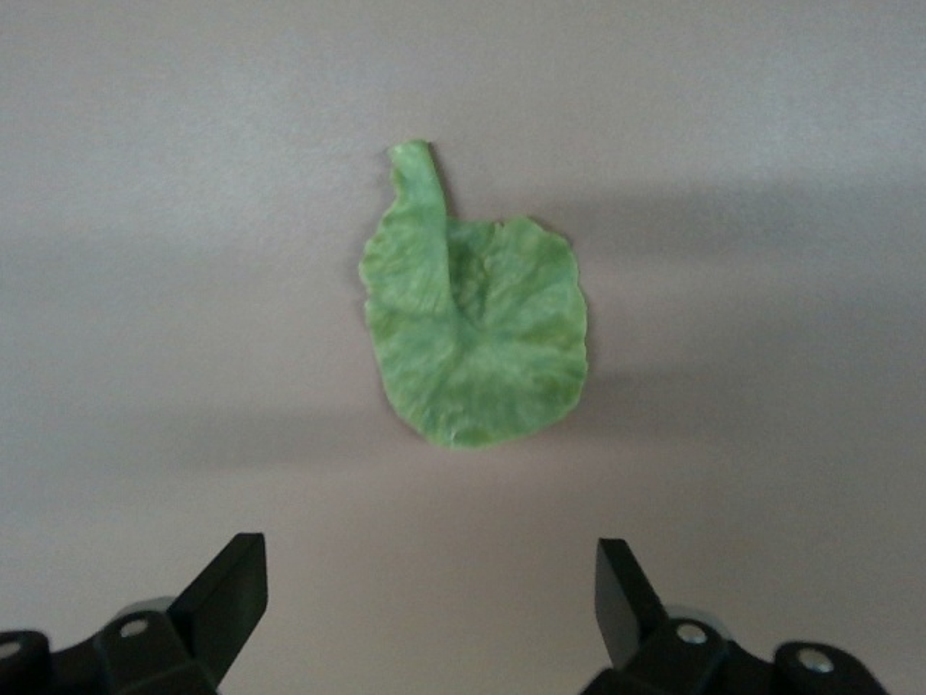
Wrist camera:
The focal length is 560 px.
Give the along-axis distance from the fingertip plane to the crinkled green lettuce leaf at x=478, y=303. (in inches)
4.4 in.
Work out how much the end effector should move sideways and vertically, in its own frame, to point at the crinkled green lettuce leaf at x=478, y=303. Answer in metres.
Right 0.015 m, up 0.077 m.
